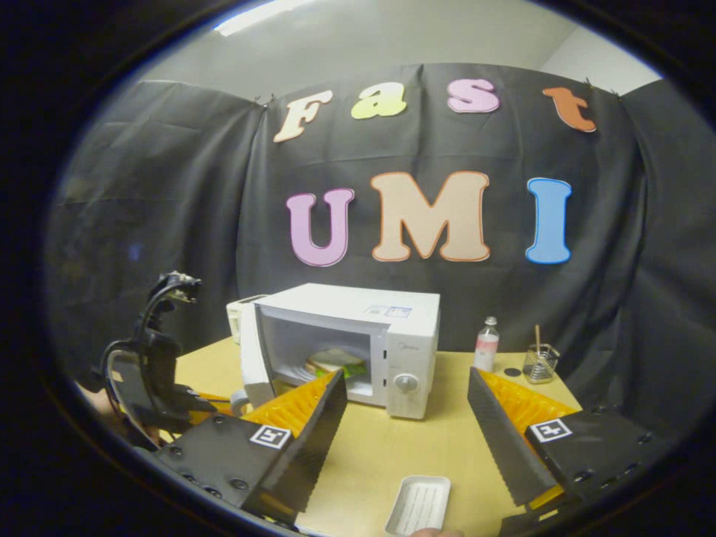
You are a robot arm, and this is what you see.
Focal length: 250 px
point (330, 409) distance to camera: 10.9cm
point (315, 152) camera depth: 79.4cm
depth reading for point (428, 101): 64.4cm
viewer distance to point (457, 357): 64.4cm
